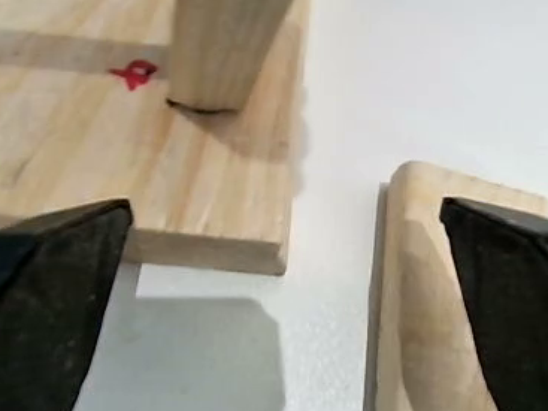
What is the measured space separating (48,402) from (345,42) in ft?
0.450

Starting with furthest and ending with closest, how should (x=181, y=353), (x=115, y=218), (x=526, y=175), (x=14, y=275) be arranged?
(x=526, y=175) → (x=181, y=353) → (x=115, y=218) → (x=14, y=275)

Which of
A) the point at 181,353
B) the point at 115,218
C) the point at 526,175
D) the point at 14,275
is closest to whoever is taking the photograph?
the point at 14,275

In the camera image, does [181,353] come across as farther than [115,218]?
Yes

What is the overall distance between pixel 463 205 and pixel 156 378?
0.258 feet

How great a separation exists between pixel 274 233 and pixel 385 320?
35mm

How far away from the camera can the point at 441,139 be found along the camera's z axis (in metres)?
0.143

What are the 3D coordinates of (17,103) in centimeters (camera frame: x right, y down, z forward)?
(-6.6, -2.6, 11.8)

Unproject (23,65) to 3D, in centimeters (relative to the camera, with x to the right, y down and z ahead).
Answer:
(-6.8, -3.8, 12.3)

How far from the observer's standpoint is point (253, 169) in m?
0.116

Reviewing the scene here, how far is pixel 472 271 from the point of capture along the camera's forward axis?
86 mm

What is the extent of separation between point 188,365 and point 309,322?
0.031 m

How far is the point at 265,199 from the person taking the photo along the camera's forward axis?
0.371 ft

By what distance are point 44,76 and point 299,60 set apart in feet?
0.232

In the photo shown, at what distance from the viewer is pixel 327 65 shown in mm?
153

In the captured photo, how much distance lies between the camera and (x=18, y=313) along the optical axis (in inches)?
2.52

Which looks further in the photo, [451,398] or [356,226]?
[356,226]

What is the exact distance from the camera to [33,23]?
0.129m

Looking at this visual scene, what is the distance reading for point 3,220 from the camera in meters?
0.108

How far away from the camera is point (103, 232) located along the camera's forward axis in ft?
0.286

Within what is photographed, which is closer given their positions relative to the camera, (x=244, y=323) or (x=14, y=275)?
(x=14, y=275)

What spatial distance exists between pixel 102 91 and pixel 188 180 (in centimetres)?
3.5

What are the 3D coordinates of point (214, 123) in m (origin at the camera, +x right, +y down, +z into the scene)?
(-0.016, -0.022, 0.120)
